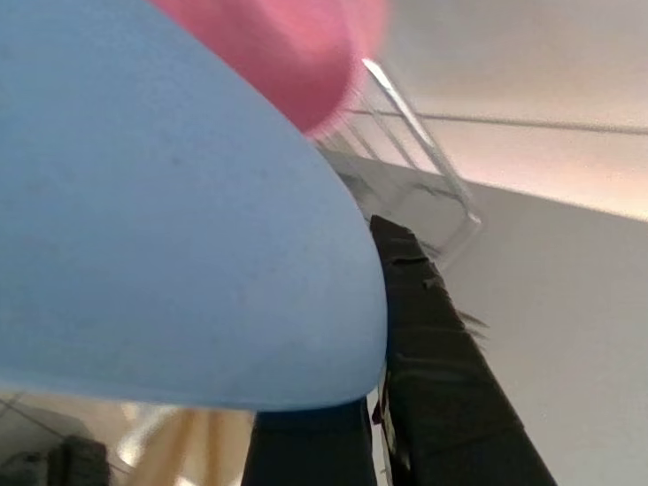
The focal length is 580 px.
Check: pixel [106, 427] nearer than 1.6 meters to camera? Return JSON.
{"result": true}

Farther one, pixel [437, 247] or pixel [510, 371]? Return JSON.
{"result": "pixel [437, 247]"}

What's the z-distance of pixel [590, 227] from the camera? [meters] Return JSON.
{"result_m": 0.292}

For this image, determine the depth of pixel [463, 217]. [meters] Return JSON.
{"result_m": 0.350}

Depth reading at pixel [431, 214]? [meters] Return JSON.
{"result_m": 0.369}

What's the camera's distance to pixel [499, 293]? [meters] Return JSON.
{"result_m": 0.298}

What's the distance between pixel [437, 247] and pixel [499, 293]? [meters] Return JSON.
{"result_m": 0.061}

